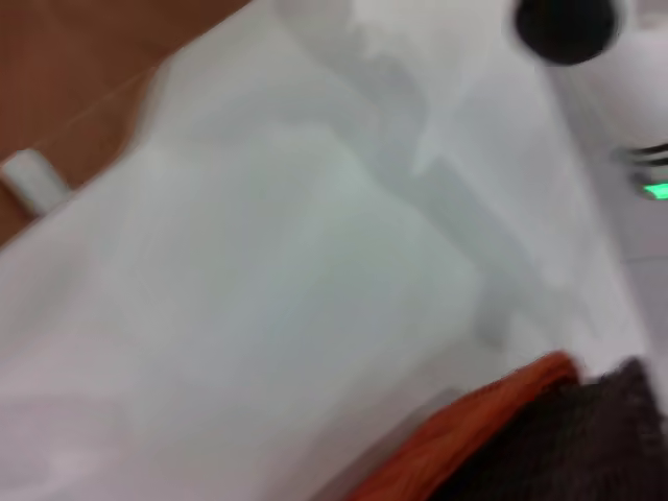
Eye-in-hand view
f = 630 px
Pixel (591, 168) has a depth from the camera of 63.6 cm.
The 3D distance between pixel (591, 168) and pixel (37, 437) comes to 56.1 cm.
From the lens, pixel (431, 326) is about 41.2 cm away.
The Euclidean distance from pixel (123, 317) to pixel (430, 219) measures 23.1 cm.
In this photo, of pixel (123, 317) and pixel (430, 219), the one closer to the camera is pixel (123, 317).
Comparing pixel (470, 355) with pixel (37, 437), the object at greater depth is pixel (470, 355).
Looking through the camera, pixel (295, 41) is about 35.6 cm away.
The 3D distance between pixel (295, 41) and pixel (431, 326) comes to 19.5 cm.
